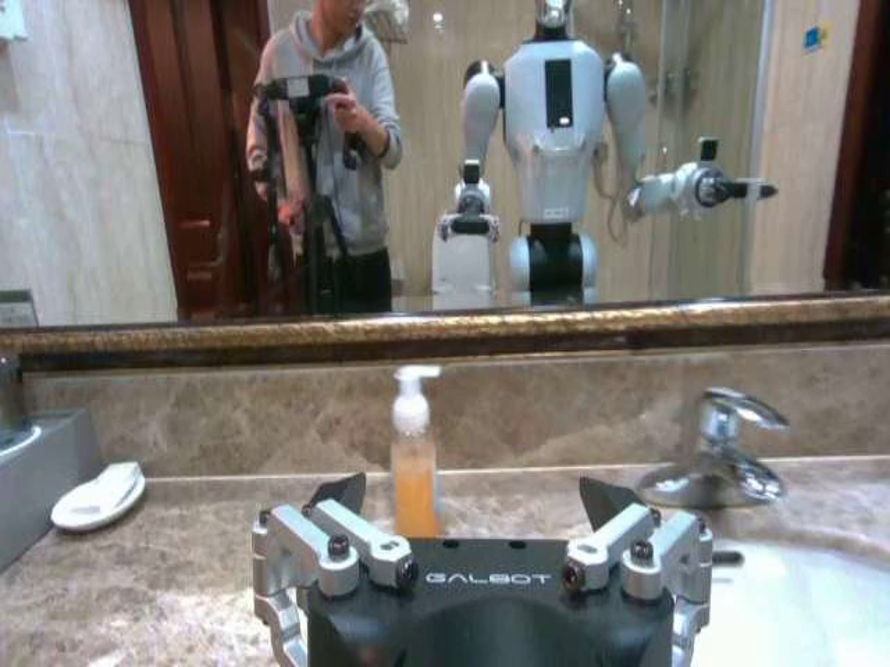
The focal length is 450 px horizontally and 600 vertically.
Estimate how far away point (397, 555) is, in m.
0.107
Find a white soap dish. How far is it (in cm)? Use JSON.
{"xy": [100, 500], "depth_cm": 47.6}
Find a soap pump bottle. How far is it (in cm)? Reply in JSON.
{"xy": [412, 457], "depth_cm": 42.3}
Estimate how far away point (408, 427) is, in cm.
42.4
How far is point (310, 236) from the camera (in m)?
1.274
